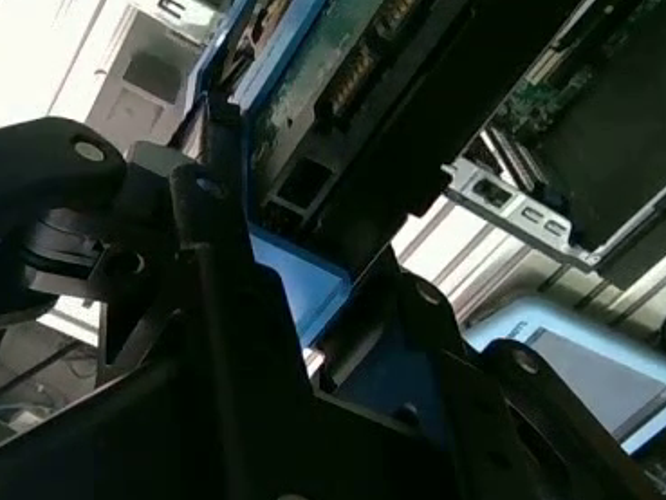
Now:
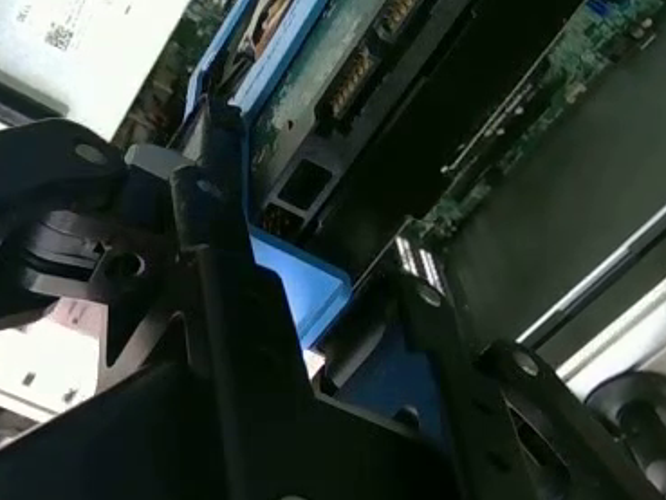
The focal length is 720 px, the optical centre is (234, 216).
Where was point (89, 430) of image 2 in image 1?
on the gripper
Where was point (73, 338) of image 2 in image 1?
hidden
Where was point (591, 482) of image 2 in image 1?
on the gripper
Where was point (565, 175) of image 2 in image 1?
out of view
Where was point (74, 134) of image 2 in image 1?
on the gripper
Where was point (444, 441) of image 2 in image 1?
on the gripper
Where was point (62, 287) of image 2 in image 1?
on the gripper
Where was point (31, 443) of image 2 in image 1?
on the gripper
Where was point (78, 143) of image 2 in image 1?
on the gripper
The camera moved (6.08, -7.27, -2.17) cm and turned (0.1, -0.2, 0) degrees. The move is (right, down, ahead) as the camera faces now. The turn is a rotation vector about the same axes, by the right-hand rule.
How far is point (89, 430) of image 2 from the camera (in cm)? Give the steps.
In image 1: it moves with the camera, so can't triangulate
Depth by eye ≈ 7.2 cm
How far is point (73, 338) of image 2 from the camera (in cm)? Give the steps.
In image 1: hidden, so can't triangulate
Depth by eye ≈ 61.8 cm
